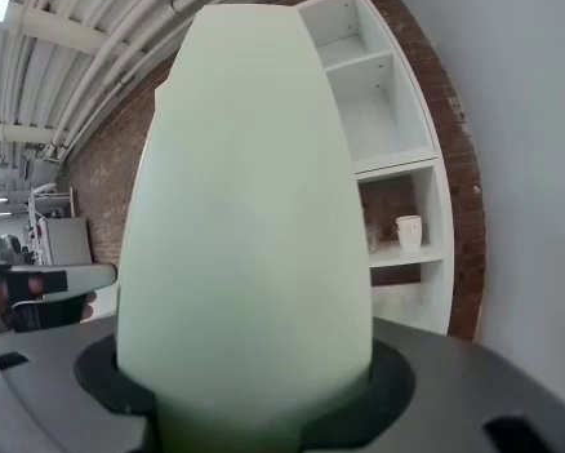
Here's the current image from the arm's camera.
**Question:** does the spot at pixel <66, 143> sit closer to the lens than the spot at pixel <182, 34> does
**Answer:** no

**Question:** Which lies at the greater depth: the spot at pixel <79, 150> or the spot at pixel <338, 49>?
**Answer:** the spot at pixel <79, 150>

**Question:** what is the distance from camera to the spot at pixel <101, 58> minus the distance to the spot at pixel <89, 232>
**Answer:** -1.04 metres

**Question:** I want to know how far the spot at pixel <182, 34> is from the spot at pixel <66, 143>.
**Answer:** 2.13 metres

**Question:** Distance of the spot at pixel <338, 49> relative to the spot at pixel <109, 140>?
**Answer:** 2.21 metres

